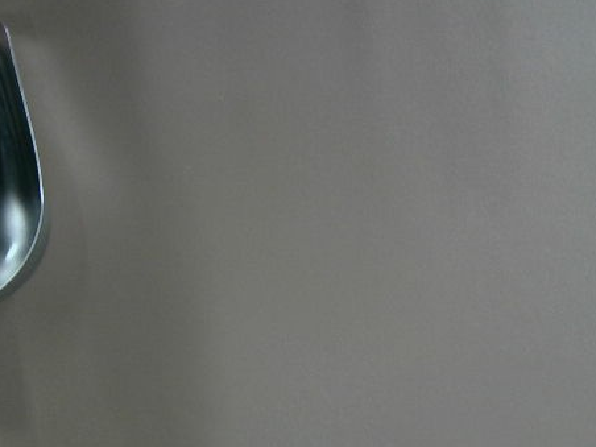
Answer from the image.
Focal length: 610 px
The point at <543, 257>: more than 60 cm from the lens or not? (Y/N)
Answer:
N
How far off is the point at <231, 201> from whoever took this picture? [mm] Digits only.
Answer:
327
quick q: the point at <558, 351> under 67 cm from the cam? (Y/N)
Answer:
Y
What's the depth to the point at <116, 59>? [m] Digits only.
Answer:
0.323
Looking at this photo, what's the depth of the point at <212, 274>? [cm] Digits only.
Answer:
33.1
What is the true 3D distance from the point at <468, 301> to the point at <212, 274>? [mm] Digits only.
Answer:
140
